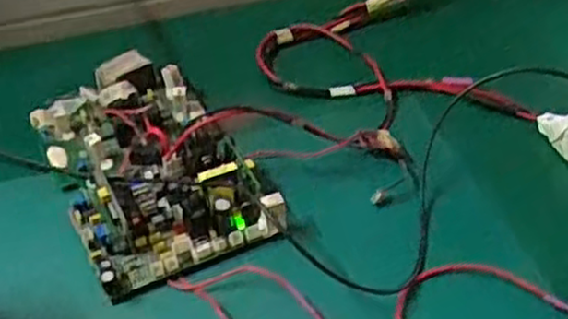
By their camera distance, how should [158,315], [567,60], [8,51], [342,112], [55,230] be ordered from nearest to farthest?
[158,315]
[55,230]
[342,112]
[8,51]
[567,60]

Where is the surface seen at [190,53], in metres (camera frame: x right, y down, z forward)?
(-0.082, -0.093, 0.642)

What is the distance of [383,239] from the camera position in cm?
48.1

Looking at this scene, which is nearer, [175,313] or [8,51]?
[175,313]

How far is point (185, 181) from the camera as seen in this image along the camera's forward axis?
491mm

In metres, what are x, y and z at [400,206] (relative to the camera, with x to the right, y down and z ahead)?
(0.080, 0.033, 0.503)

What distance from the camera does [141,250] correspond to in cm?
46.4

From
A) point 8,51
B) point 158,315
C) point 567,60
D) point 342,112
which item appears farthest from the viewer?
point 567,60

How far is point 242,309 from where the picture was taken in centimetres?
43.9

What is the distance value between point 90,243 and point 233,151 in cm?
11.2

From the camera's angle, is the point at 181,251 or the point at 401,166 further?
the point at 401,166

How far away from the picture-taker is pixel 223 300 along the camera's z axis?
444 millimetres

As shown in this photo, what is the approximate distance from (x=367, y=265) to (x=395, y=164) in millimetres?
98

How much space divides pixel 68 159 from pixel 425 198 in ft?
0.837

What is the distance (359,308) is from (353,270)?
1.16 inches

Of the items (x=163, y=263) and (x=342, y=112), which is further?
(x=342, y=112)

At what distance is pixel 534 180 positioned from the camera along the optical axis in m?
0.533

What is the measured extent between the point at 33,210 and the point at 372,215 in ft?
0.754

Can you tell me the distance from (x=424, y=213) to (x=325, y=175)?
0.249ft

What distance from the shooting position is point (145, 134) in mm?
520

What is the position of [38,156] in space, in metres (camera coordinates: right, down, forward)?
(-0.177, -0.002, 0.529)

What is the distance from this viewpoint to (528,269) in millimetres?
474

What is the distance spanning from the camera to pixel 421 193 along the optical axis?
510 millimetres
